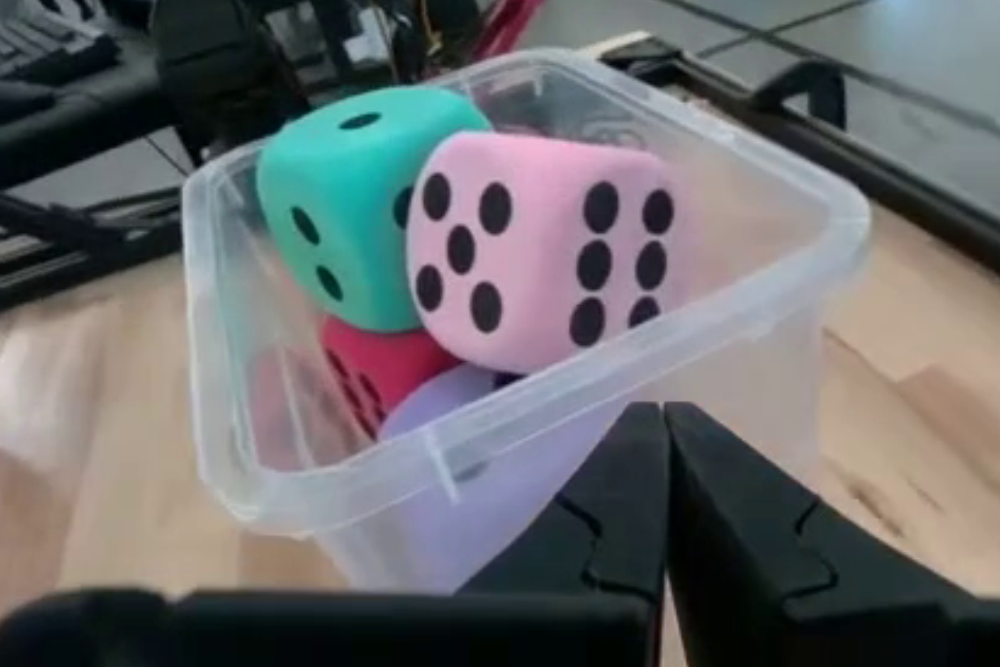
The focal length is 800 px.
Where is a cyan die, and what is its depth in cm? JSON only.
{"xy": [339, 161], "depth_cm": 29.2}
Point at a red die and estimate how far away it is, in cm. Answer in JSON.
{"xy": [383, 363], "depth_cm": 32.9}
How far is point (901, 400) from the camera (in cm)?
36.0
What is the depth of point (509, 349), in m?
0.261
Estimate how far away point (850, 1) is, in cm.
337.5
